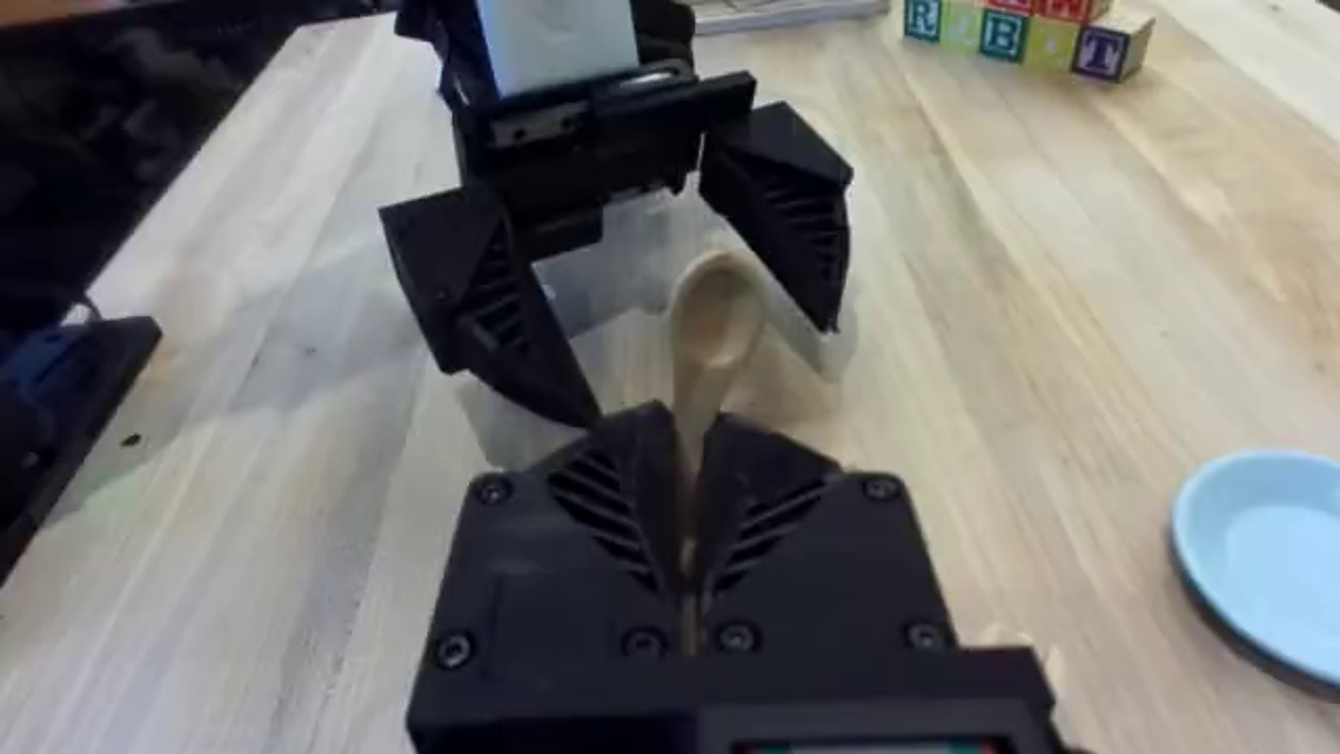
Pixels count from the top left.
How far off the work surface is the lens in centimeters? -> 23.3
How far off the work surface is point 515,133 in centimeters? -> 9.8
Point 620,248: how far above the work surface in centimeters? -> 0.0
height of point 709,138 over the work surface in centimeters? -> 7.4
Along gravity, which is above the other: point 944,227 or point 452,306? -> point 452,306
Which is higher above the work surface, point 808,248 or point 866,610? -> point 866,610
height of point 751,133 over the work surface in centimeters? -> 7.6
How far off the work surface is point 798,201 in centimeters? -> 5.9
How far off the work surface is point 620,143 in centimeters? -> 8.1
